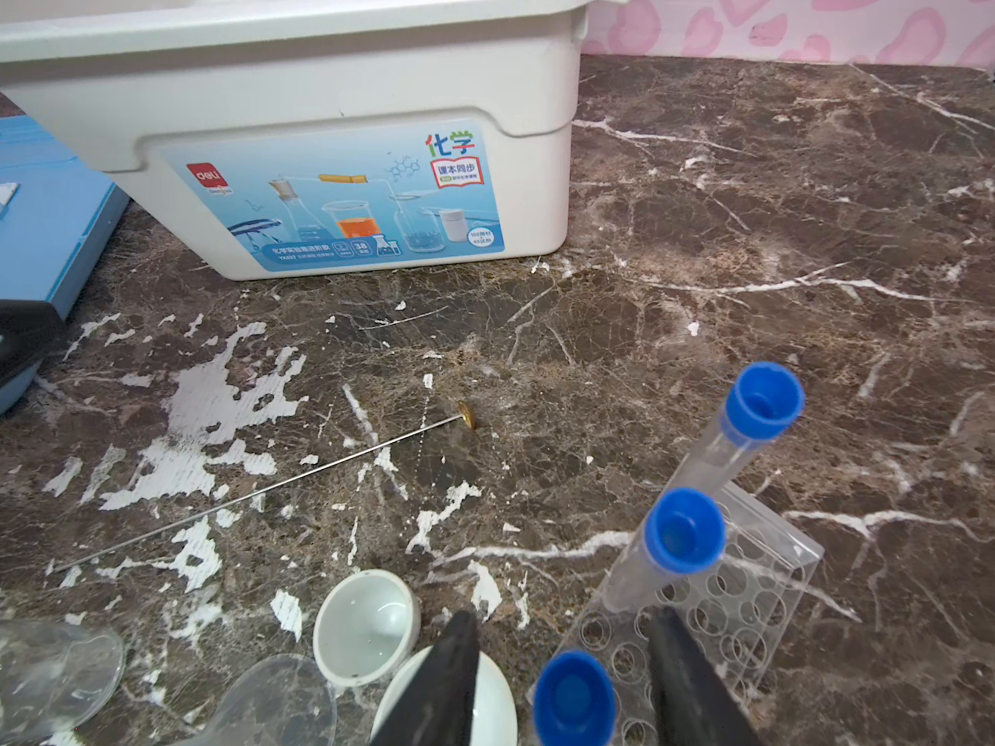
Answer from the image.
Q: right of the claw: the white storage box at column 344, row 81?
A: No.
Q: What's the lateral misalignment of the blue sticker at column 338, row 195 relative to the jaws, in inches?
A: 5 left
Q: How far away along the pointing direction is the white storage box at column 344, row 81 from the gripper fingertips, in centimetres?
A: 19
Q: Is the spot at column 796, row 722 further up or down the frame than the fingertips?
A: Down.
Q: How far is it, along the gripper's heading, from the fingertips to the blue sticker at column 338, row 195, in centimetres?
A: 23
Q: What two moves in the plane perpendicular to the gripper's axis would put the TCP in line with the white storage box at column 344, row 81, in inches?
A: 4 left; 5 up
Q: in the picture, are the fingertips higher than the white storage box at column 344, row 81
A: No.
